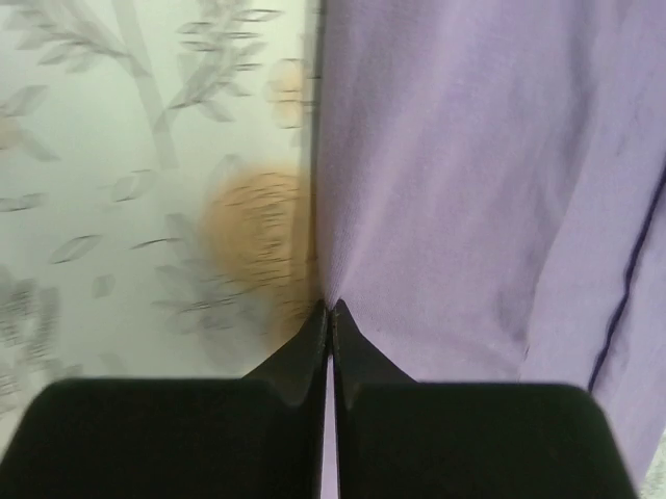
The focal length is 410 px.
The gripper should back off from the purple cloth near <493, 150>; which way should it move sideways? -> Left
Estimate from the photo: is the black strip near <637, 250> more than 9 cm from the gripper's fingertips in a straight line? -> Yes
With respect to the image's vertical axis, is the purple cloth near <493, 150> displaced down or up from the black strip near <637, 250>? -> Up
